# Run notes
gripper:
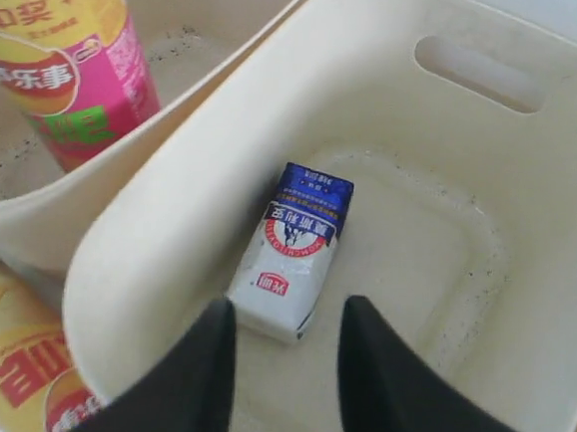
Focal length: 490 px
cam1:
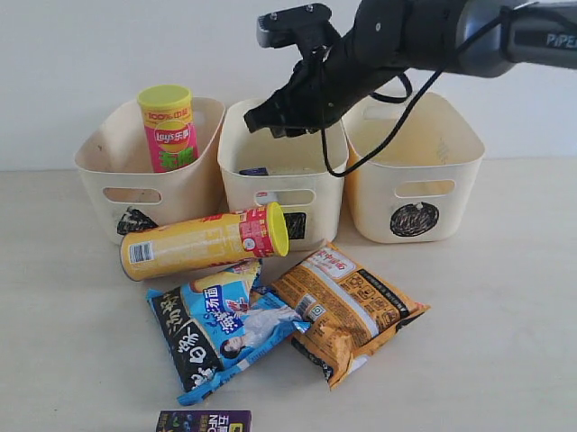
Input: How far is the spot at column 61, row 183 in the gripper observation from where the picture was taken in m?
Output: Around 0.197 m.
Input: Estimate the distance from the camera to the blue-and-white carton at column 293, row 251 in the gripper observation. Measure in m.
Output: The camera is 0.280 m from the blue-and-white carton at column 293, row 251 in the gripper observation.
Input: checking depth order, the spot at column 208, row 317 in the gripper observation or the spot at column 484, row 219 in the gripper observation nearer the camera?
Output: The closer one is the spot at column 208, row 317 in the gripper observation.
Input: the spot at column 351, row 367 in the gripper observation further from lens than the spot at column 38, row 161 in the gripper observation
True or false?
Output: False.
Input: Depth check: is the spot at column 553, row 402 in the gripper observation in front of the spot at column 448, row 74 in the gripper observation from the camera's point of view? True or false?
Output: True.
